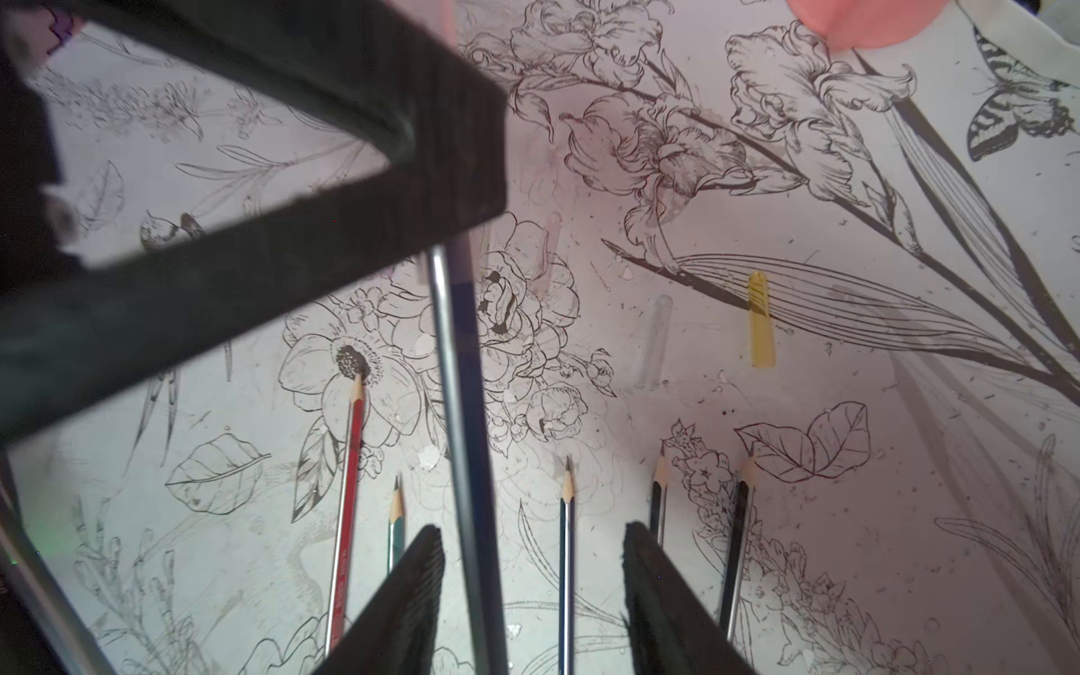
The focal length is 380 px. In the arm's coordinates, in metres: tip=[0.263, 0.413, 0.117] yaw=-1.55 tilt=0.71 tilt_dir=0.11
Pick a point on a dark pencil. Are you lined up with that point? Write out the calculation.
Dark pencil: pixel (658, 498)
Spot straight below the gripper: (546, 489)
Offset right in the image ≈ 0.055 m
Offset up in the image ≈ -0.002 m
Image right, in the arm's axes = (cos(yaw), sin(yaw)) = (cos(-1.55), sin(-1.55)) = (0.021, -1.000)
Image up, in the arm's axes = (-sin(yaw), cos(yaw)) = (1.000, 0.021)
Move = offset right · image right + offset up · image up = 0.055 · (0.021, -1.000) + (-0.002) · (1.000, 0.021) = (-0.001, -0.055) m
Target = tip + move = (0.263, 0.413) + (-0.001, -0.055) = (0.262, 0.358) m
Distance to move = √((-0.001)² + (-0.055)²) = 0.055 m
Lined up (within 0.02 m)? 0.055 ≥ 0.02, so no
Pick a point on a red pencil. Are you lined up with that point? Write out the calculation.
Red pencil: pixel (339, 584)
Spot straight below the gripper: (546, 489)
Offset right in the image ≈ -0.106 m
Offset up in the image ≈ -0.045 m
Image right, in the arm's axes = (cos(yaw), sin(yaw)) = (cos(-1.55), sin(-1.55)) = (0.021, -1.000)
Image up, in the arm's axes = (-sin(yaw), cos(yaw)) = (1.000, 0.021)
Move = offset right · image right + offset up · image up = -0.106 · (0.021, -1.000) + (-0.045) · (1.000, 0.021) = (-0.047, 0.105) m
Target = tip + move = (0.263, 0.413) + (-0.047, 0.105) = (0.216, 0.518) m
Distance to move = √((-0.047)² + 0.105²) = 0.115 m
Lined up (within 0.02 m)? 0.115 ≥ 0.02, so no
